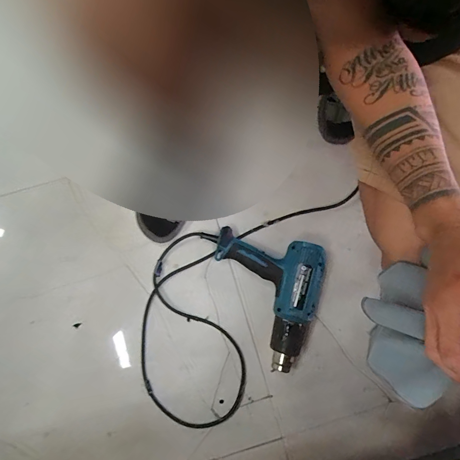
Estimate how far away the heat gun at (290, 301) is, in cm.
59.2
